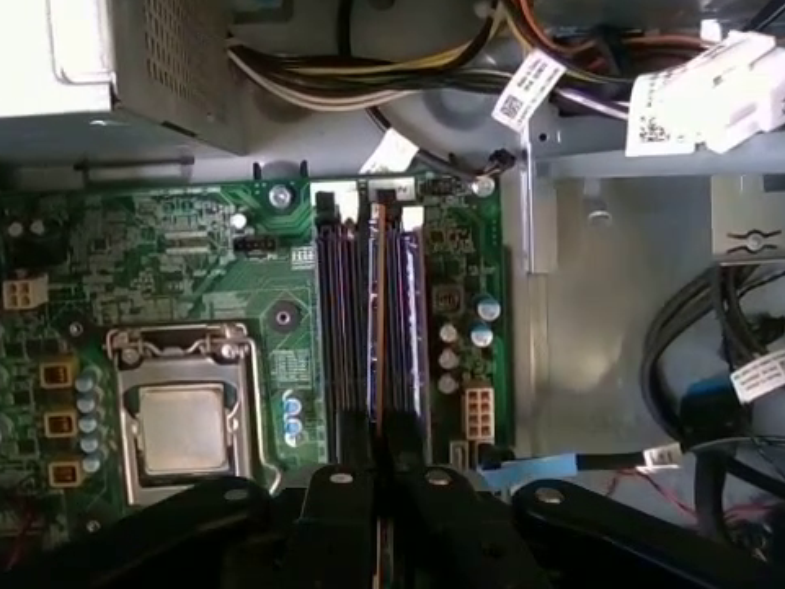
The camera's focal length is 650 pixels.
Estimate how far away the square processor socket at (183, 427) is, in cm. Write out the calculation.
Real size ~ 3.3 cm
Edges: (181, 386), (186, 474)
Size in pixels = sqrt((186 - 181)**2 + (474 - 386)**2) = 88 px
Distance = focal length * real size / size in pixels = 650 * 3.3 / 88 = 24.4 cm
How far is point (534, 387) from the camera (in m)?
0.25
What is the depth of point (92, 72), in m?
0.09
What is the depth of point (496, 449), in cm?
22.7
